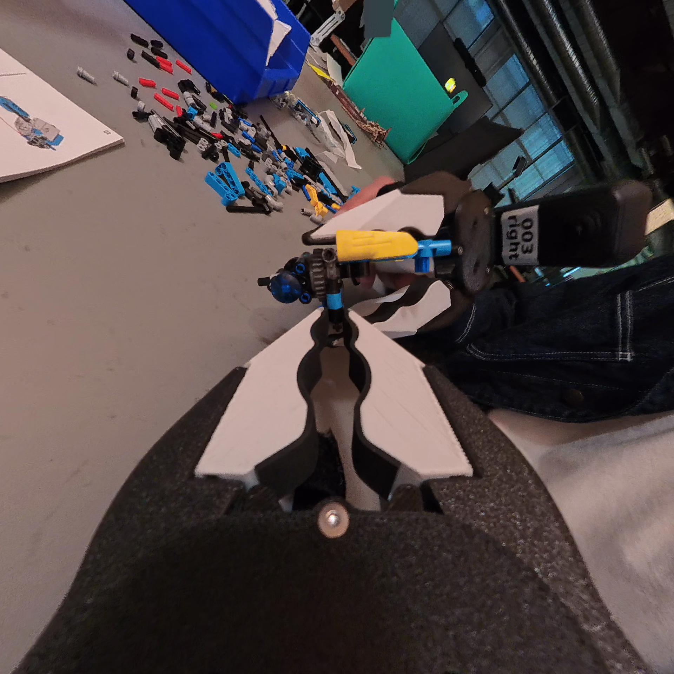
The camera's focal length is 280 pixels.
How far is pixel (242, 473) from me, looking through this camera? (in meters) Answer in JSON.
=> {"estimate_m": 0.063}
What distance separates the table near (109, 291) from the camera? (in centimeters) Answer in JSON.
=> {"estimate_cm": 15.3}
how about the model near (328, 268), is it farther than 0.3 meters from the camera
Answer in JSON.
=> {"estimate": false}
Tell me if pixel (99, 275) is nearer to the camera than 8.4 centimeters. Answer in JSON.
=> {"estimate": false}
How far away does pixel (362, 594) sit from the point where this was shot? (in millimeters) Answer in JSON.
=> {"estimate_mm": 43}
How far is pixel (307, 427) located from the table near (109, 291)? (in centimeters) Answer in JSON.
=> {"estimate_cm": 14.8}
